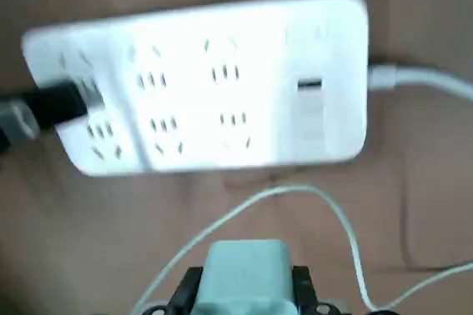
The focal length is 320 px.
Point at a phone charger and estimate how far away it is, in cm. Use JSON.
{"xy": [244, 294], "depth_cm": 12.2}
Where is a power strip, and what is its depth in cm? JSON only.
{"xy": [208, 82], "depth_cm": 17.2}
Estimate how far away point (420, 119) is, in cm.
20.2
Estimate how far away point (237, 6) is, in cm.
15.6
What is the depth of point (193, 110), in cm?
18.0
